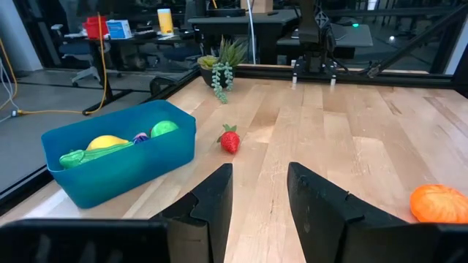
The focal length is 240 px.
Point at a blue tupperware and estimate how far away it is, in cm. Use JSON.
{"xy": [104, 177], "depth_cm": 28.5}
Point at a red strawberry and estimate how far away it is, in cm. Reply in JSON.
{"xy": [229, 139], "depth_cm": 37.9}
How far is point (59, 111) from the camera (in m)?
2.579
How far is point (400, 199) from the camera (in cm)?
28.5
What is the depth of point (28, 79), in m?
3.692
